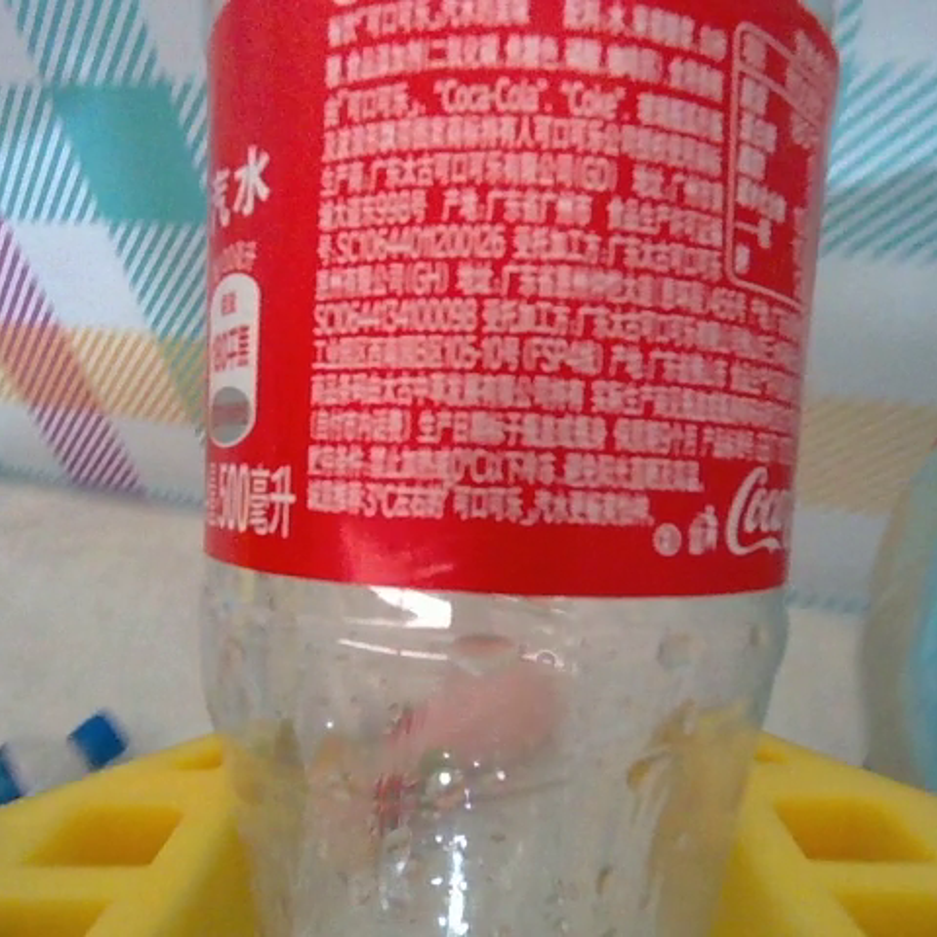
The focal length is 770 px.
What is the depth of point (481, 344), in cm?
5.0
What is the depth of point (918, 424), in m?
0.432
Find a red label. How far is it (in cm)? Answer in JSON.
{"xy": [518, 225], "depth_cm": 5.0}
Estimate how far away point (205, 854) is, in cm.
6.3
